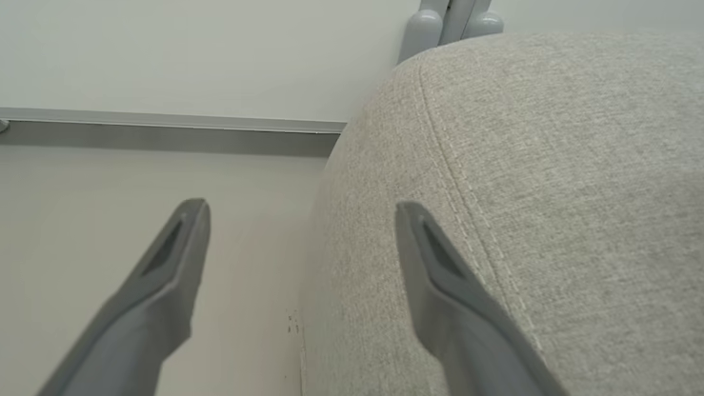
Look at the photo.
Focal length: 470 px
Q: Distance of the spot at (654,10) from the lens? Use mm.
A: around 523 mm
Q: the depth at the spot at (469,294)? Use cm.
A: around 8.7 cm
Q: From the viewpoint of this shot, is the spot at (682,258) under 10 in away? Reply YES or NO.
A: YES
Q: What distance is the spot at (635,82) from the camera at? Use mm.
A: around 203 mm
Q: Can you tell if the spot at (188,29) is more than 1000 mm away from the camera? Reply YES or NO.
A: NO
